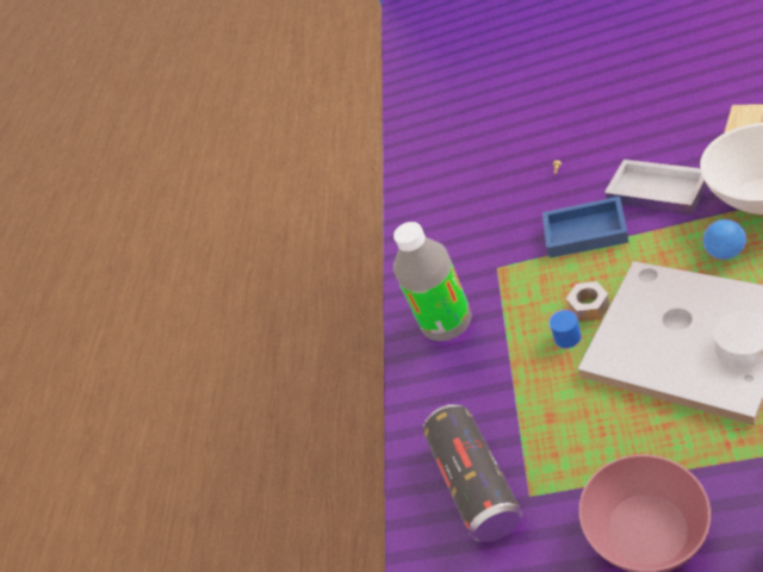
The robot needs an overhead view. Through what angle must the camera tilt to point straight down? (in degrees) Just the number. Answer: 47
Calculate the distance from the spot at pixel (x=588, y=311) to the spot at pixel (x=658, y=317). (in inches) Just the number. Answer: 2.9
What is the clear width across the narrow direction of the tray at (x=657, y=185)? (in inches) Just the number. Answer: 2.0
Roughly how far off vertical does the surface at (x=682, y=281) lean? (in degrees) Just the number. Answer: 90
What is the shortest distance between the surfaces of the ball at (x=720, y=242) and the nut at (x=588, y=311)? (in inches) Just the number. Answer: 4.6
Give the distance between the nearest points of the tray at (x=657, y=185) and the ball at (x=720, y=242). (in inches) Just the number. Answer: 2.0
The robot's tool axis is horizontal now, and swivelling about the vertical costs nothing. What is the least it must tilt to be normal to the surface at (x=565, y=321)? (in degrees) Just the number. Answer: 90
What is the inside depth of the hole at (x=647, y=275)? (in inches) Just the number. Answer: 0.3
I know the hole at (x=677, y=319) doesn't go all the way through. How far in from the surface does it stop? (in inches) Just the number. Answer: 0.5
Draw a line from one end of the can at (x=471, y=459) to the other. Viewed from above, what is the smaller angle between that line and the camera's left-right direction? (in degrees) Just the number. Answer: 72
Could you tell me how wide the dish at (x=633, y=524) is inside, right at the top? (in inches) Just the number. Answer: 4.1
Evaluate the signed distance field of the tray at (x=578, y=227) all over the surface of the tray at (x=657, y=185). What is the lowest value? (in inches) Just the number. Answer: 0.2
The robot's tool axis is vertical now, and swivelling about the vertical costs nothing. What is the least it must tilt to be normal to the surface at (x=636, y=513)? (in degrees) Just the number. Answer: 0
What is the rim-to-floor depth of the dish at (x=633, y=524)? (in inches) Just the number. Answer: 1.4
